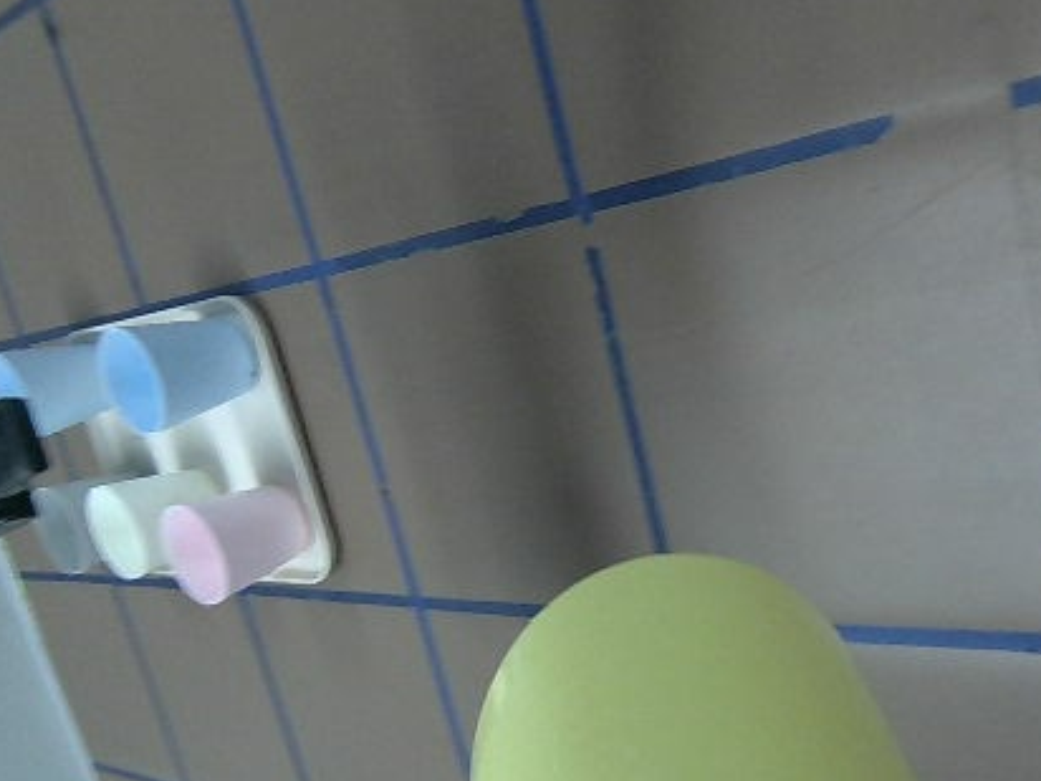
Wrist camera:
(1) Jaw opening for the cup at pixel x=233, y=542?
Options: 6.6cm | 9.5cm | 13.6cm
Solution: 6.6cm
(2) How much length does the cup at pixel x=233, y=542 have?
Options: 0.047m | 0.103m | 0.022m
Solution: 0.103m
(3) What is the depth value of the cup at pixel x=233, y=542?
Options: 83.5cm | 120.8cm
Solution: 83.5cm
